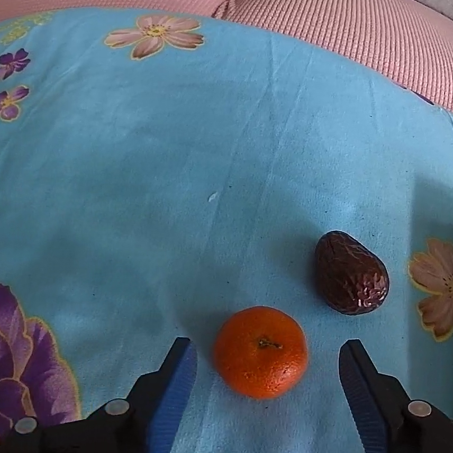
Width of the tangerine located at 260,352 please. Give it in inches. Something like 1.5 inches.
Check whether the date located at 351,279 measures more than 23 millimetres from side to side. Yes.
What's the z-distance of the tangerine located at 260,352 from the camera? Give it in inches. It's 4.7 inches away.
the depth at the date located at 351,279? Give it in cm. It's about 14.3 centimetres away.
